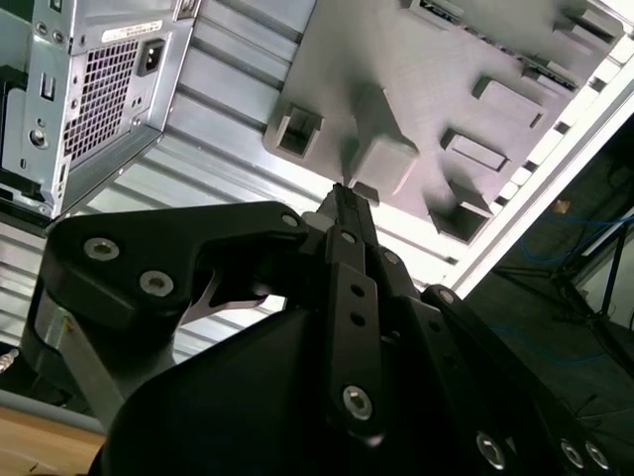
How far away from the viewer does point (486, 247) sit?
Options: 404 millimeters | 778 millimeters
404 millimeters
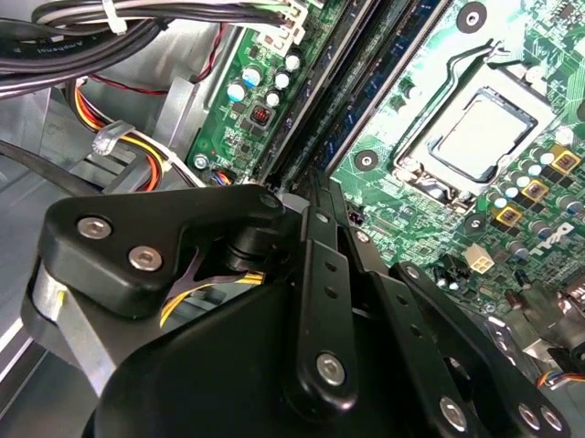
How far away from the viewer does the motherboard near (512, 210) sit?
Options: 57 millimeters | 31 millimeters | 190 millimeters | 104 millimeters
190 millimeters
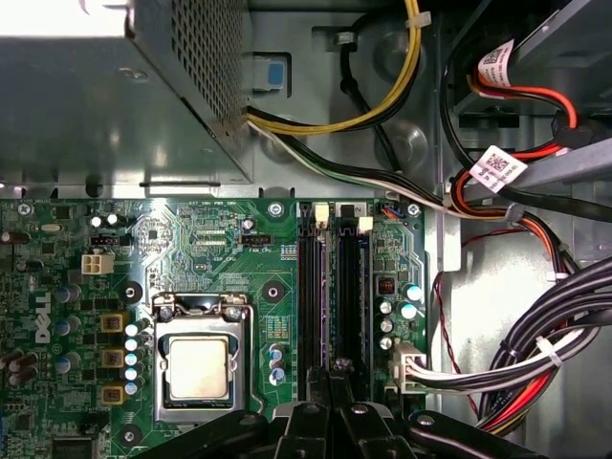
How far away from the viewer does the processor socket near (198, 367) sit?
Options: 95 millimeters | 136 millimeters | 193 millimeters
193 millimeters
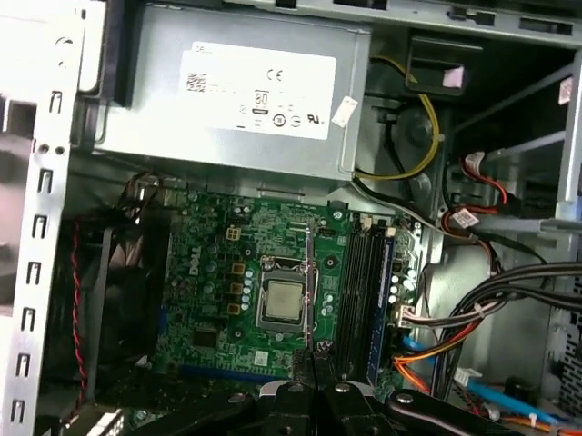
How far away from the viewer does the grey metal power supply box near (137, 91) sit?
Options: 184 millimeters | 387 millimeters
184 millimeters
